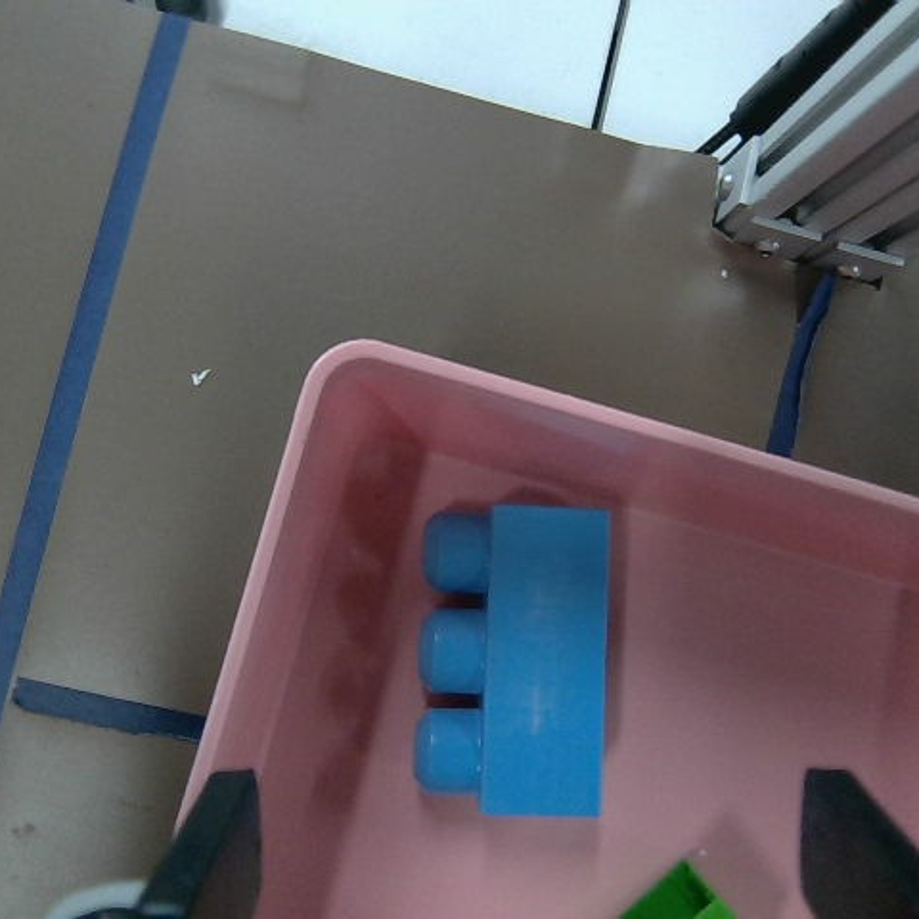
Prompt: Does a 4 centimeters opening suffice to grasp the blue block at pixel (529, 651) across its width?
A) Yes
B) No
Response: B

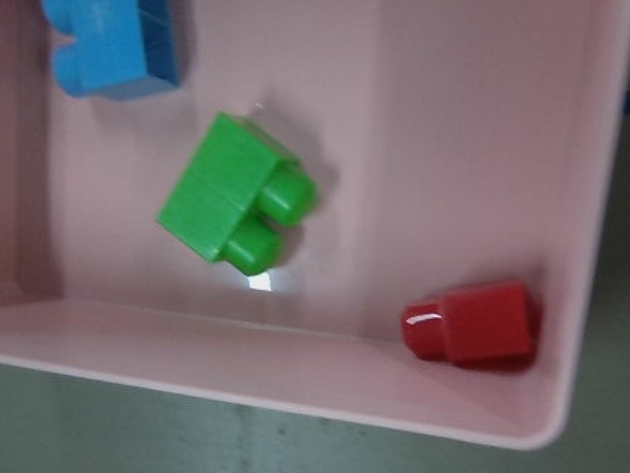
Prompt: Does a 7 centimeters opening suffice to grasp the green studded plastic brick at pixel (242, 180) across its width?
A) No
B) Yes
Response: B

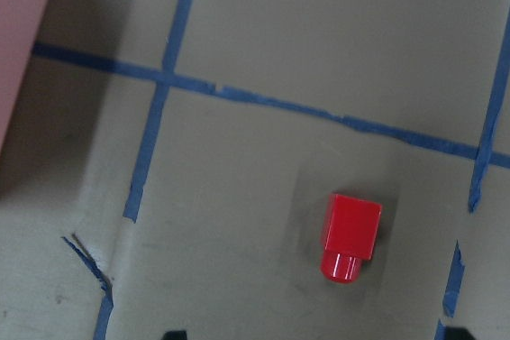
Prompt: Does a 1.9 centimeters opening suffice to grasp the red block at pixel (353, 218) across its width?
A) No
B) Yes
Response: A

